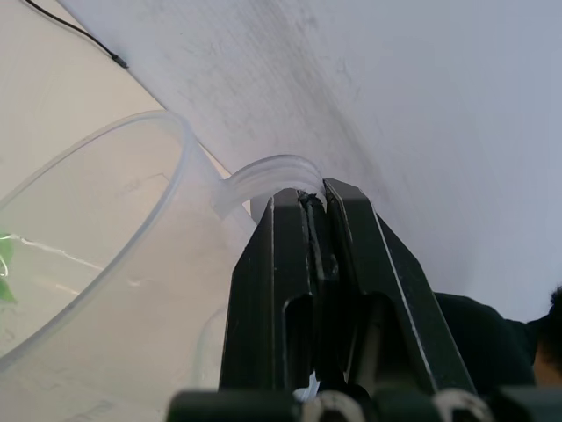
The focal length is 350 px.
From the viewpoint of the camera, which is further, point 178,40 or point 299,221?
point 178,40

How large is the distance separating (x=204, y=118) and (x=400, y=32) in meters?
0.371

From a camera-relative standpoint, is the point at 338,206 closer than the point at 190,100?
Yes

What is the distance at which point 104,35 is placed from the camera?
1.739 ft

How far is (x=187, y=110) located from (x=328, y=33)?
27.7cm

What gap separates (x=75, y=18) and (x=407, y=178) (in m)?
0.673

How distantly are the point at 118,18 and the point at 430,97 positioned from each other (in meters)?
0.554

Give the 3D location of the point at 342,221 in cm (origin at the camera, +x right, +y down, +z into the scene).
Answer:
(1.2, 0.3, 6.8)

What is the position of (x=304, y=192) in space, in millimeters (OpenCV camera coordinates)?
(5, -4, 82)

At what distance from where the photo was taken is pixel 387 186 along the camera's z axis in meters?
0.766

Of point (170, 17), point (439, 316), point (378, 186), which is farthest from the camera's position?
point (378, 186)

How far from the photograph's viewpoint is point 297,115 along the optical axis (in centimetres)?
64.9

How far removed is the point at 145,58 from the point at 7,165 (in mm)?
371

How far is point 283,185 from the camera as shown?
90 mm

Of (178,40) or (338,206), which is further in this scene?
(178,40)

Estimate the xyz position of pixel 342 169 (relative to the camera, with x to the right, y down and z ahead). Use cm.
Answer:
(12.8, -8.2, 72.7)

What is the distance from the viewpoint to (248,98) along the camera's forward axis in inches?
24.36

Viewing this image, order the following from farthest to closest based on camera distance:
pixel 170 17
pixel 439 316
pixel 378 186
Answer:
pixel 378 186 → pixel 170 17 → pixel 439 316

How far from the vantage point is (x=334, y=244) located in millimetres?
67

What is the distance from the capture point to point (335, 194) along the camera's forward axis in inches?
2.97

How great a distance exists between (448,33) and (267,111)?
0.337m

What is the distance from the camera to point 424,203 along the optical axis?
2.628 ft

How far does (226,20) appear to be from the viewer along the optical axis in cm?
54.3
